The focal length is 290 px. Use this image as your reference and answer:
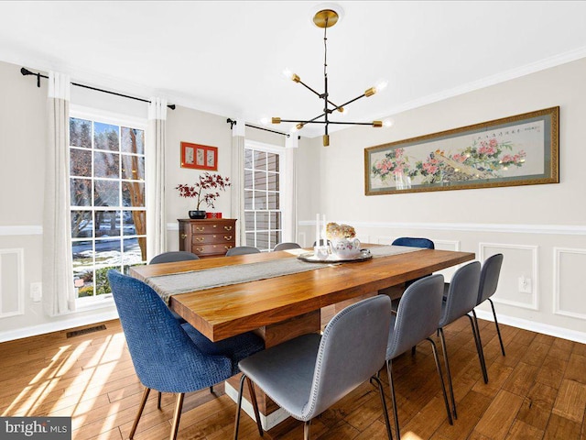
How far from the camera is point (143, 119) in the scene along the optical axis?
11.7ft

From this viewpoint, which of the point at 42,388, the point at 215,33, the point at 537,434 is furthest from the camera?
the point at 215,33

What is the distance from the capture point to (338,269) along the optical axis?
6.42ft

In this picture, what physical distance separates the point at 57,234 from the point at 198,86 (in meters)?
2.18

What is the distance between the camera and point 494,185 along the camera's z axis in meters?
3.27

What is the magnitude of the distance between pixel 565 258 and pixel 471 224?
2.89 feet

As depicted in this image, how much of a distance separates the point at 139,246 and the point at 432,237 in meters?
3.72

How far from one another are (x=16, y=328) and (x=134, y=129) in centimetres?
240

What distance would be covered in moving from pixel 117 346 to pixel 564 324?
13.9 feet

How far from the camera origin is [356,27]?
239cm

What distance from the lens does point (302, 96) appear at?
3812mm

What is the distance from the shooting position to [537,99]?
9.86ft

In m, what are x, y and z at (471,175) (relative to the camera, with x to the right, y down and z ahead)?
(2.09, -0.52, 3.45)

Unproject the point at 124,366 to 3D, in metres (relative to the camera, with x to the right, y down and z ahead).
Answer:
(-1.34, 1.16, 2.33)

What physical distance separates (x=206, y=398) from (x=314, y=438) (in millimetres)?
768

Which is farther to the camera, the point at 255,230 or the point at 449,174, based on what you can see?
the point at 255,230

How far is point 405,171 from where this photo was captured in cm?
406

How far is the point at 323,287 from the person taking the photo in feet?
4.81

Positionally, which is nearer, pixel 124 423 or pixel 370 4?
pixel 124 423

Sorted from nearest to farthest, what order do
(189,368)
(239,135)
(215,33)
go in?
(189,368) → (215,33) → (239,135)

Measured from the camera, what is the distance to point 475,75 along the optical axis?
3.24 m

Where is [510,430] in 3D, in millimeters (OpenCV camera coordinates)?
(1199, 1159, 1619)

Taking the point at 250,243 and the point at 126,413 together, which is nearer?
the point at 126,413
